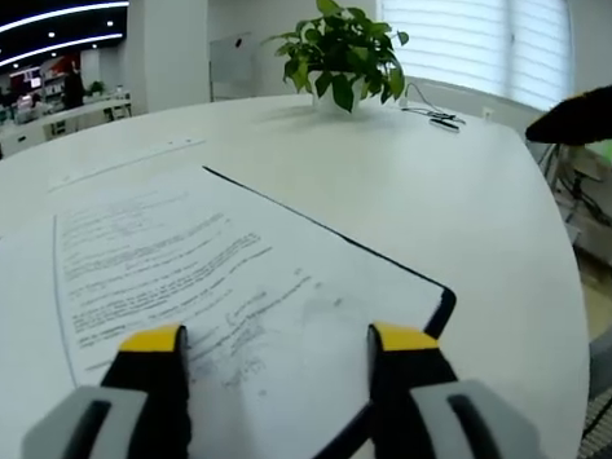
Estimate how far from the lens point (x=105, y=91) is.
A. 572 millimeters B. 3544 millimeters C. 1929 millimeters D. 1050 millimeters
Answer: B
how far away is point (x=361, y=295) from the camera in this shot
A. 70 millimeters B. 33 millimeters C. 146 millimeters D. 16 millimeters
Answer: C
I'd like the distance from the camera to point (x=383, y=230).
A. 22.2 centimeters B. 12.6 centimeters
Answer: A
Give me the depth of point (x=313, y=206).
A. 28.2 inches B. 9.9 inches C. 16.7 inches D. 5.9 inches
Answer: B
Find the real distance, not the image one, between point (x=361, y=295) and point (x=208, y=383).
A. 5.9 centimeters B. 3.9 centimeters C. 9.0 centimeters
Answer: C
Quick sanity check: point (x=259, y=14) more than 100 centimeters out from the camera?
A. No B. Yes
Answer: B
